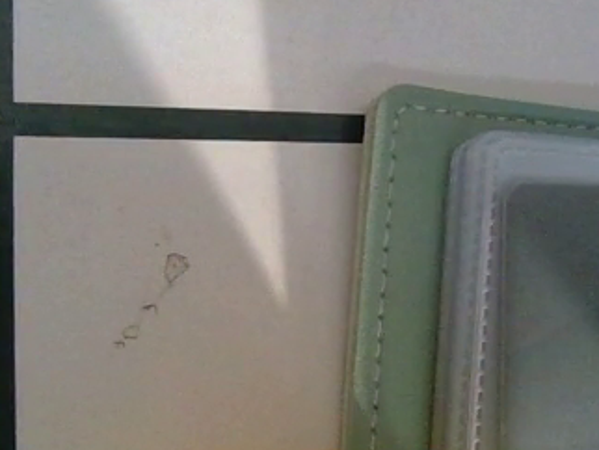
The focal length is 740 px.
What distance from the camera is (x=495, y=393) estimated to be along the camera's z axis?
0.302ft

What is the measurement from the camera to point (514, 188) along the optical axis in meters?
0.10

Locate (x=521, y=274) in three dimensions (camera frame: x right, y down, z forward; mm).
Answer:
(29, 6, 94)

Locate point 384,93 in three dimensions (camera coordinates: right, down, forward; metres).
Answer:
(0.011, -0.017, 0.098)

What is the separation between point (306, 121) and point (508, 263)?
32mm

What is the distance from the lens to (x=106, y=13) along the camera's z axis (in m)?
0.09

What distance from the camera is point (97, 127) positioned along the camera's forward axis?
91 millimetres

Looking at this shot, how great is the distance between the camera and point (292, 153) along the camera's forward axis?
0.10 m

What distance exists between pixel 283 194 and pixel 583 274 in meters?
0.04

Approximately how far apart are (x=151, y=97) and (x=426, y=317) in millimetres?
45

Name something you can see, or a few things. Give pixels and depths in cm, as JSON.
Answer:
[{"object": "card holder", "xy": [397, 240], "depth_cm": 9.6}]

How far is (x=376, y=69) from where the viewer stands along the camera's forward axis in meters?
0.10

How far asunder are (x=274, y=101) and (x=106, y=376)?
0.132 feet

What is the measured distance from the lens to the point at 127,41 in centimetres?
9.3

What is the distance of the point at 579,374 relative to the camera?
0.09 meters
